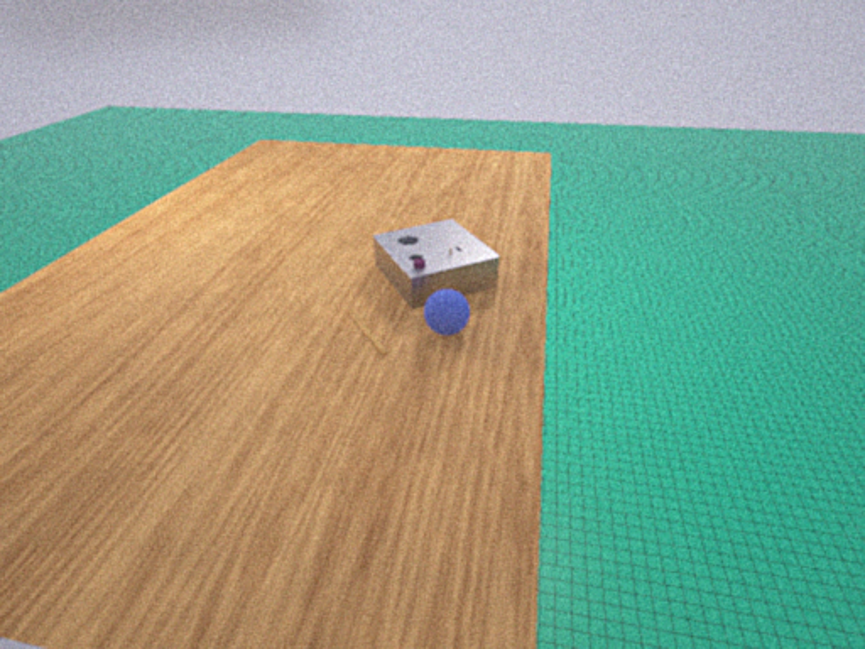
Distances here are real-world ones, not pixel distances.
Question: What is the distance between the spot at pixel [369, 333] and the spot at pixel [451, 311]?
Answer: 112 mm

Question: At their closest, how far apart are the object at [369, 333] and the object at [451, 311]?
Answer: 59 mm

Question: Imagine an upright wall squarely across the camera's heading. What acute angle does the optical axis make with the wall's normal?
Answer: 35 deg

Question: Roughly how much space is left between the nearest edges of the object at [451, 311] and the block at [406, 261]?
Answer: 38 mm

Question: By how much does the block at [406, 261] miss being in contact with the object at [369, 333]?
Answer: 69 mm

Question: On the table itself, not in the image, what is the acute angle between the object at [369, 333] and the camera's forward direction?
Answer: 29 deg

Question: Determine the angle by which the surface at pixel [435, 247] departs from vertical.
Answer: 90 deg

